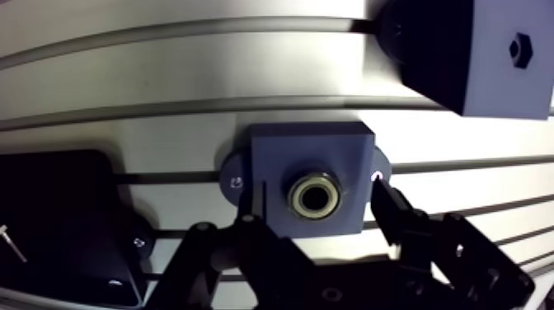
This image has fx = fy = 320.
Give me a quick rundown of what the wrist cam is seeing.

A light metal surface with long parallel slots, curved by the wide lens, has a few parts on it. In the middle is a blue-grey block with rounded side tabs and a metal ring on it, with another blue-grey block at upper right and a dark box-like part at left. Black gripper fingers reach in from the bottom edge.

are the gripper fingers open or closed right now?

Open

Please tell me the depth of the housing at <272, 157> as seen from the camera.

186 millimeters or so.

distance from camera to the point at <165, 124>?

200 millimeters, roughly.

